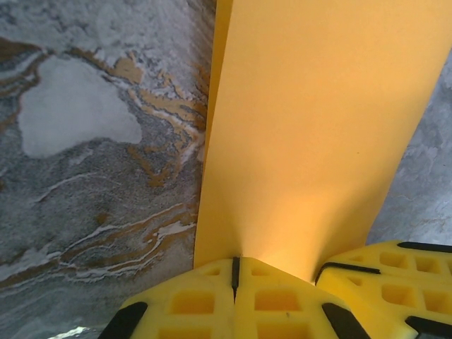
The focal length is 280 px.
(1) Give me the range from the camera to the paper seen at <318, 127>.
Solution: about 8.8 centimetres
(2) Side of the paper seen at <318, 127> with respect to the end effector: left or right?
Solution: right
